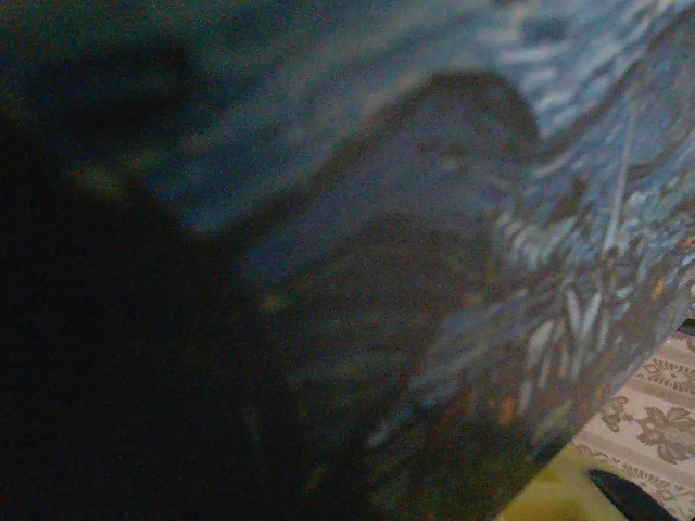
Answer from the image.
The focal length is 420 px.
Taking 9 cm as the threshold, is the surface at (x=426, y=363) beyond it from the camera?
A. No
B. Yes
A.

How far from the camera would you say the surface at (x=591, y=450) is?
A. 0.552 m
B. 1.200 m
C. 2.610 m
A.

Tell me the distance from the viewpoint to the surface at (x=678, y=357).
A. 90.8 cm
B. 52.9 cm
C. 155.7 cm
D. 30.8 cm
B.

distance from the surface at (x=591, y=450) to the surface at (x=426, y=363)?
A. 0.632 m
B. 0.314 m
A.

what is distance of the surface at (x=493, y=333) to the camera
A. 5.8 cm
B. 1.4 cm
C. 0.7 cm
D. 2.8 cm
A.

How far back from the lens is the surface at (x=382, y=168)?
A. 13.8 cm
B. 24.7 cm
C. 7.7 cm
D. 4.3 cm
D.

